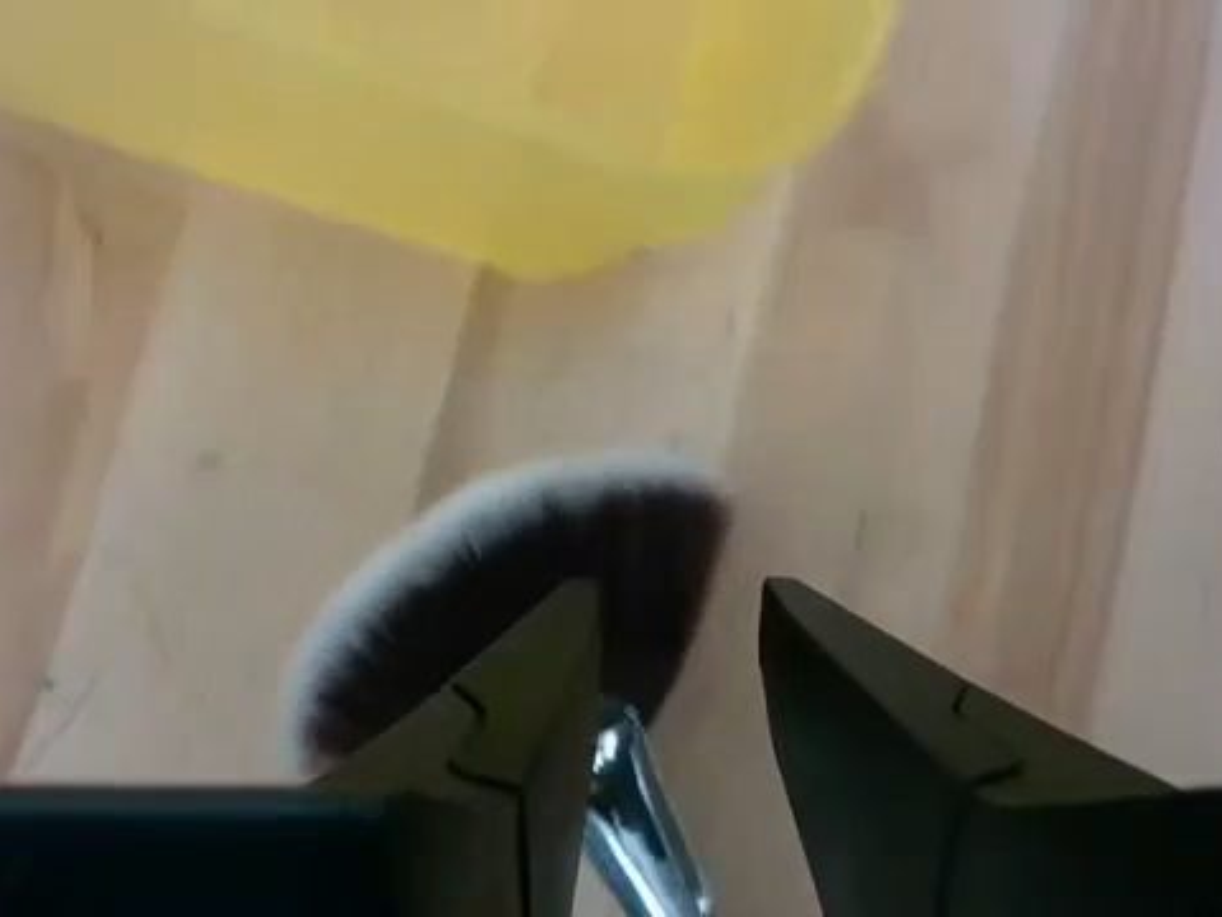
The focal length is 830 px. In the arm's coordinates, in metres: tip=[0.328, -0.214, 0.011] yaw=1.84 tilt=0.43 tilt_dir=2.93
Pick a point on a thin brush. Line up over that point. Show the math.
Thin brush: at (607, 518)
Where the gripper would land: (651, 593)
Offset right in the image ≈ -0.006 m
Offset up in the image ≈ 0.012 m
Image right, in the arm's axes = (cos(yaw), sin(yaw)) = (cos(1.84), sin(1.84)) = (-0.266, 0.964)
Image up, in the arm's axes = (-sin(yaw), cos(yaw)) = (-0.964, -0.266)
Move = offset right × image right + offset up × image up = -0.006 × (-0.266, 0.964) + 0.012 × (-0.964, -0.266) = (-0.010, -0.009) m
New position = tip + move = (0.328, -0.214) + (-0.010, -0.009) = (0.318, -0.223) m
Distance to move = √((-0.010)² + (-0.009)²) = 0.013 m
Lined up to begin with (within 0.02 m)? 0.013 < 0.02, so yes
